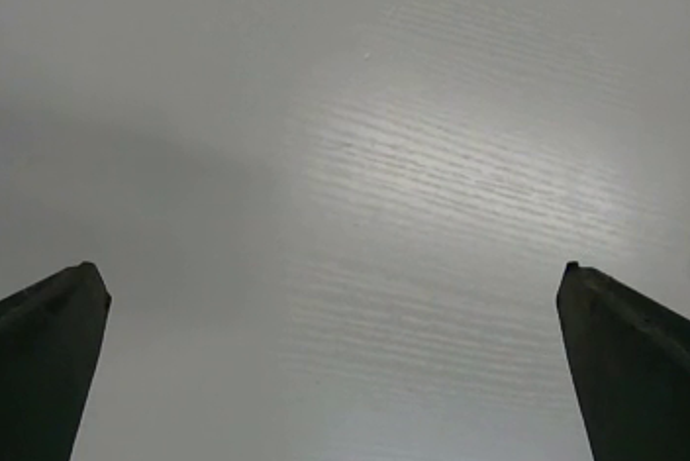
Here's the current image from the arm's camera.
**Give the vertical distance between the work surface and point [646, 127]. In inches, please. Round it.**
0 in

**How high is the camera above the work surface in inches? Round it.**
13 in

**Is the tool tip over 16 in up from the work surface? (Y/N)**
N

